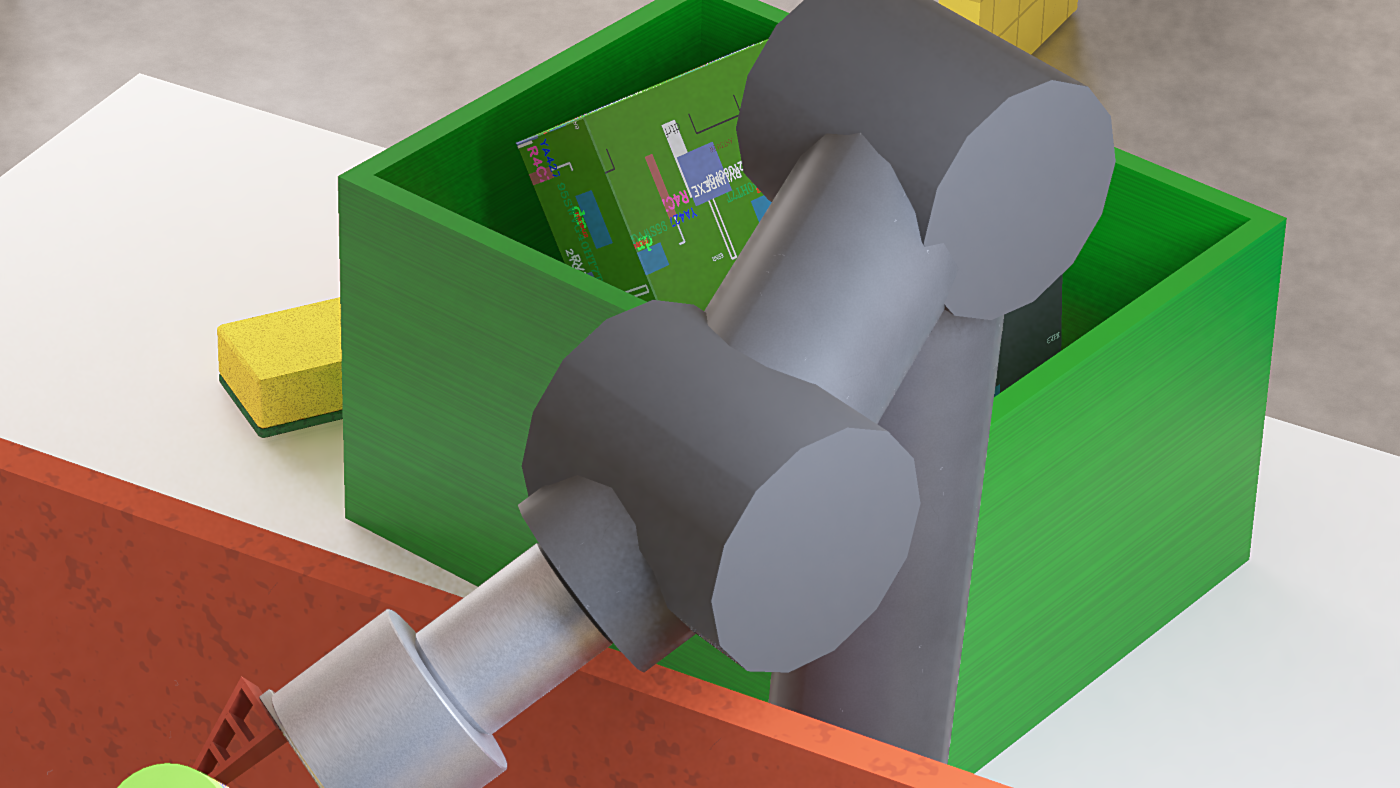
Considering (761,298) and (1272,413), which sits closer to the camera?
(761,298)

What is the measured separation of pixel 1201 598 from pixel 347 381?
479 millimetres

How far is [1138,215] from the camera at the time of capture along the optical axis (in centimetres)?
247.5

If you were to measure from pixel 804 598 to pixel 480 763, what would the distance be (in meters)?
0.144

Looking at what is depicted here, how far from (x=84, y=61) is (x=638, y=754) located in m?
2.508

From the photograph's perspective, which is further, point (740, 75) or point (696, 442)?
point (740, 75)

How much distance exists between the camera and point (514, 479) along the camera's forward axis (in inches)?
96.42

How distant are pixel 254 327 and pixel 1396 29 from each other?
6.712ft

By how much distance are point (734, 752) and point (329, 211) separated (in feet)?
3.267

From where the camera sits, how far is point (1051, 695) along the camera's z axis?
2.417m

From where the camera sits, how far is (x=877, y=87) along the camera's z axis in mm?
1911

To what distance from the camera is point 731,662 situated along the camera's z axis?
2397 millimetres

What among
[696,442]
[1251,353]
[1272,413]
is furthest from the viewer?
[1272,413]

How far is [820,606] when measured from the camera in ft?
6.022

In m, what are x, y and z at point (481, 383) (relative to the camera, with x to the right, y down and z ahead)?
(-0.115, -0.006, 2.433)

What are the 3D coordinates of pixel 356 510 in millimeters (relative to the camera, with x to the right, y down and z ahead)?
(-189, 64, 2550)

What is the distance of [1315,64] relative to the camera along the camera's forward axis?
438.5 cm

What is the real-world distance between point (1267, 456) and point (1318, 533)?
0.257 ft

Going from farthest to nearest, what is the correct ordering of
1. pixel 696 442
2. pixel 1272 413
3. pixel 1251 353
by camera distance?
1. pixel 1272 413
2. pixel 1251 353
3. pixel 696 442

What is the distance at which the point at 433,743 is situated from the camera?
1822 mm

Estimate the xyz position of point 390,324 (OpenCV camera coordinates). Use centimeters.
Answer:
(-16.5, -3.7, 246.2)

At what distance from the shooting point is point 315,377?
261.6 cm
